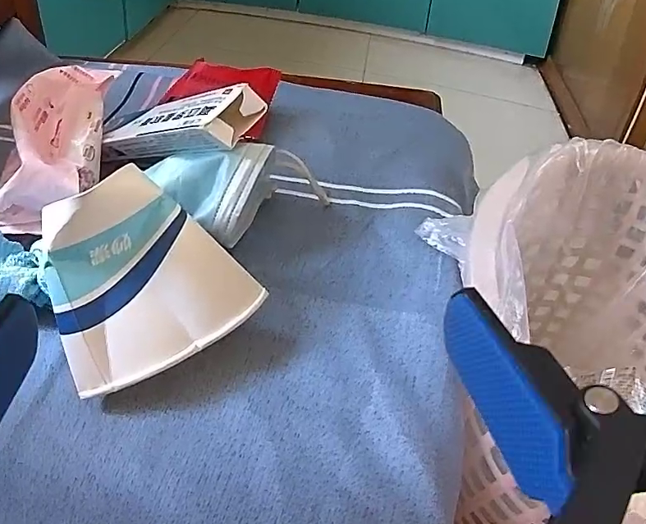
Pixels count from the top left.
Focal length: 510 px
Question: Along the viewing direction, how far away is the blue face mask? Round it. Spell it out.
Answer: Twenty-five centimetres

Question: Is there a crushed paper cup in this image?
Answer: Yes

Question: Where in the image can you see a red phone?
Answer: Not in this picture

